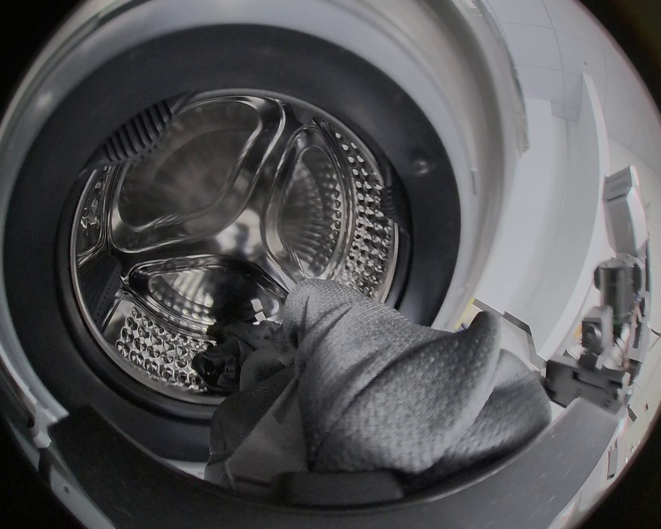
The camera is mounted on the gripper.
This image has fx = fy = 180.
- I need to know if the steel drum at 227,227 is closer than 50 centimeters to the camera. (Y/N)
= Y.
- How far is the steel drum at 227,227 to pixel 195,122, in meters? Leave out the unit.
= 0.187
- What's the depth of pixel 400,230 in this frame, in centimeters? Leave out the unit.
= 16.2
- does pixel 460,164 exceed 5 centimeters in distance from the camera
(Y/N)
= Y.
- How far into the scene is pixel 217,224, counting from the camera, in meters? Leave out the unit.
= 0.275
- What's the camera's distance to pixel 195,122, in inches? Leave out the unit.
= 7.5
